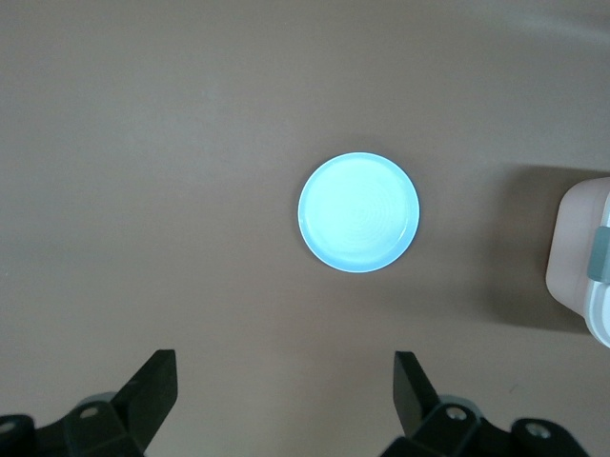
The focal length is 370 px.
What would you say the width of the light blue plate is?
The true width of the light blue plate is 185 mm.
